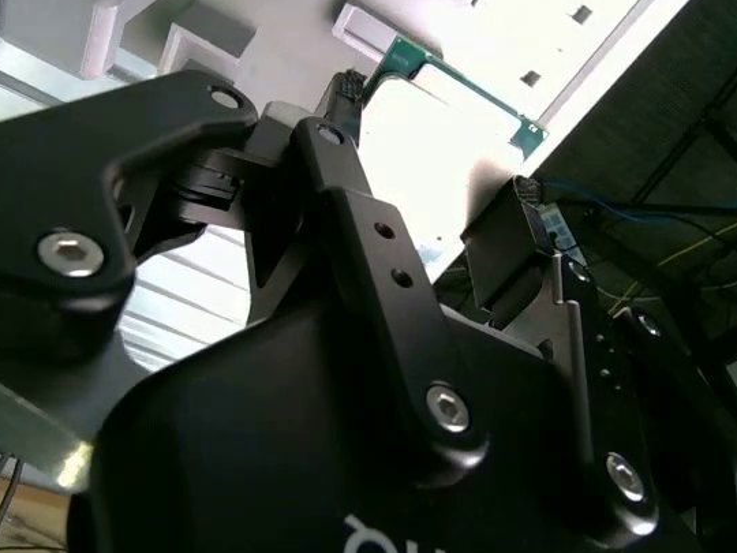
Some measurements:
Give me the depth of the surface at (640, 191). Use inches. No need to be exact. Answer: The depth is 48 in.
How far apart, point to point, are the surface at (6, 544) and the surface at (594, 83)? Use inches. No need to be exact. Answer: It's about 49 in.
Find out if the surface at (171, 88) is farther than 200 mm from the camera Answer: no
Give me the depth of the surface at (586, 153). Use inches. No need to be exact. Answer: 46 in.
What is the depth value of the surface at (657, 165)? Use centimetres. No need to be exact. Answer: It's roughly 118 cm from the lens.
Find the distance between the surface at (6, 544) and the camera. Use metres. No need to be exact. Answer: Close to 1.02 m.
